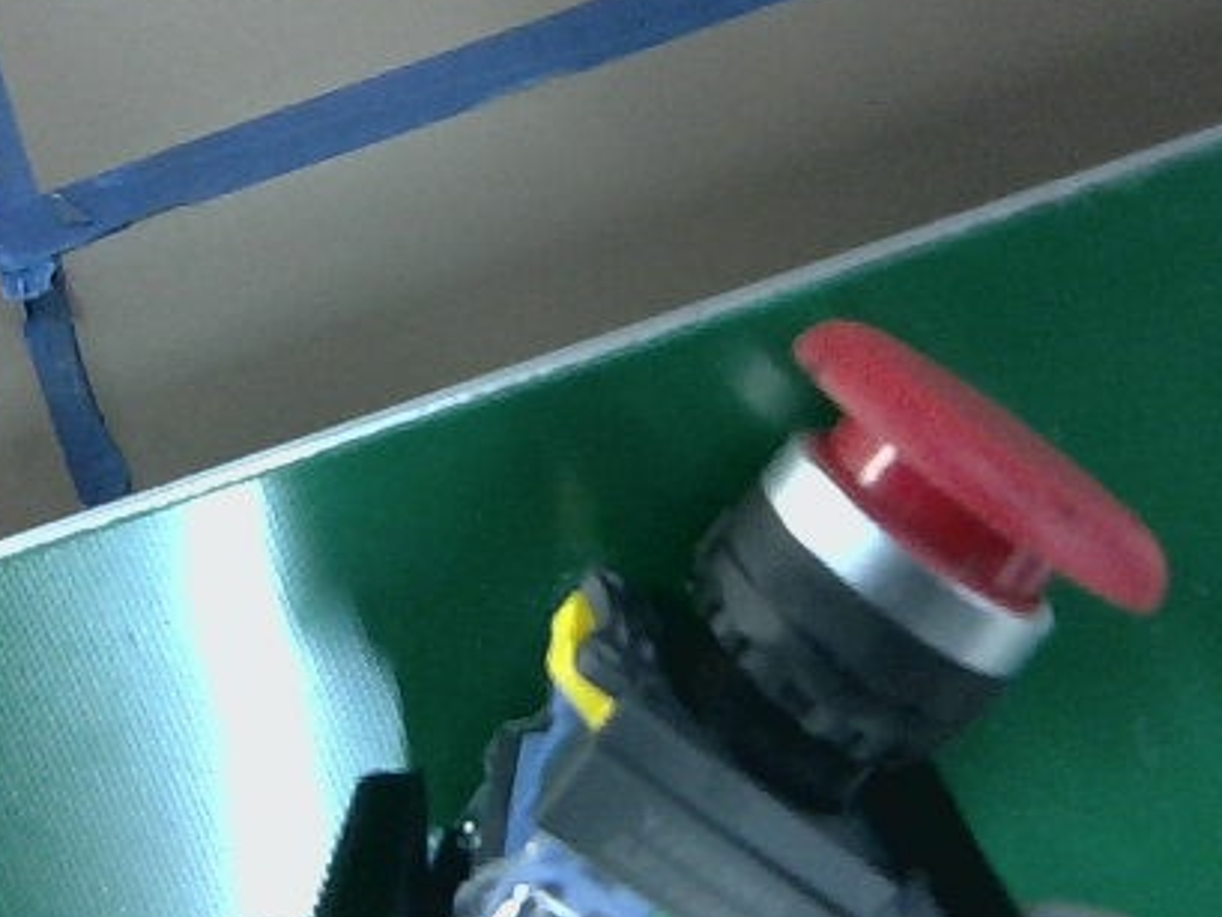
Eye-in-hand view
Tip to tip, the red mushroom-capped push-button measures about 4.0 centimeters.
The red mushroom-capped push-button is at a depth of 13.1 centimeters.
